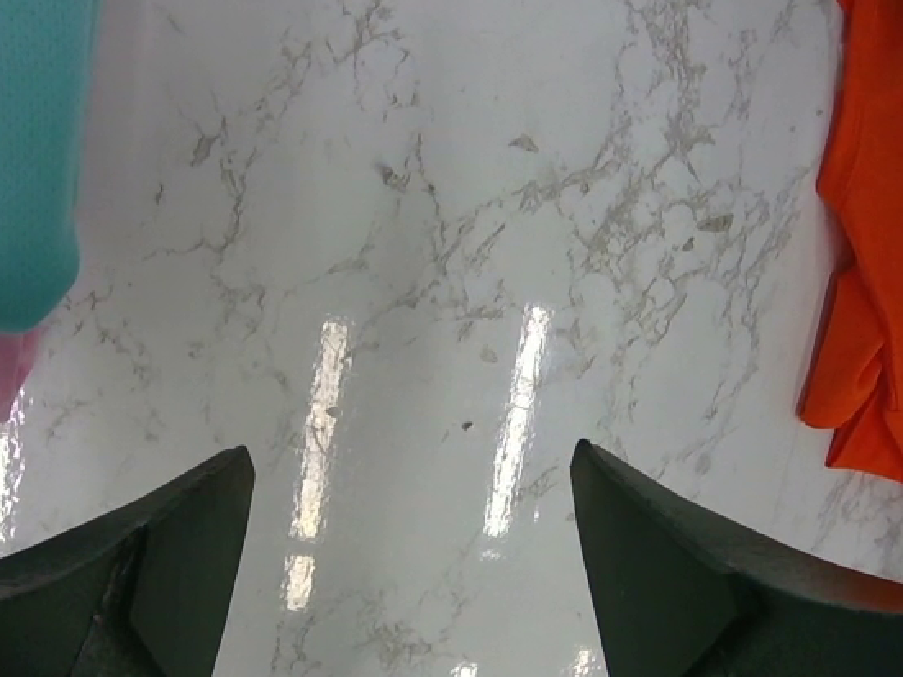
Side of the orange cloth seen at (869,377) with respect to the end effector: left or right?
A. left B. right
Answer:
B
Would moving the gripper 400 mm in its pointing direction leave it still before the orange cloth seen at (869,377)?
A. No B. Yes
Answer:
A
